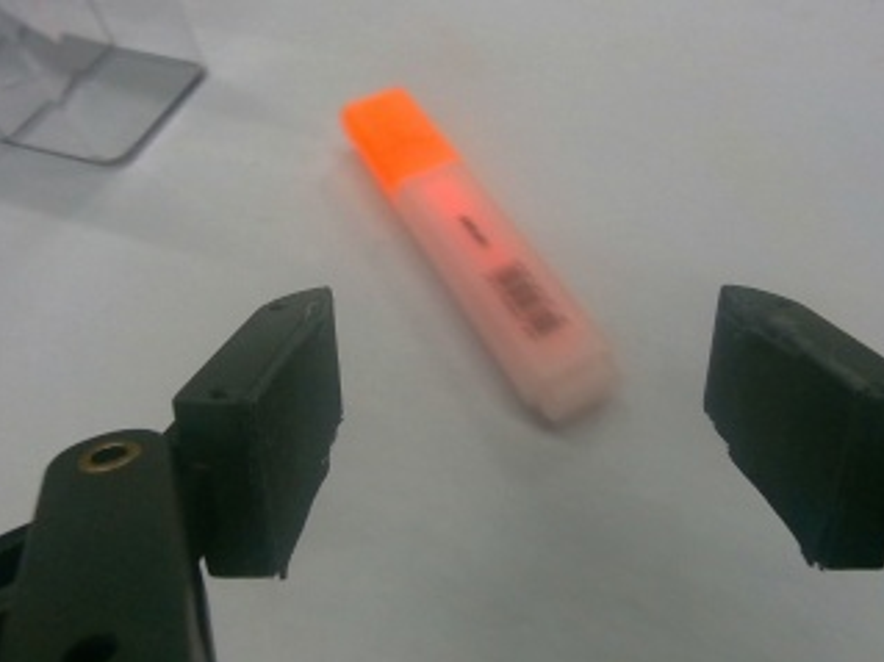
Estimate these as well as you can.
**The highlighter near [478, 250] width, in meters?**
0.02 meters

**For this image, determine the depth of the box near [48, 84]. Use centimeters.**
17 centimeters

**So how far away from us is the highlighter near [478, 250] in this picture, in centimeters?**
16 centimeters

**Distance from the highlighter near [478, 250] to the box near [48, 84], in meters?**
0.13 meters

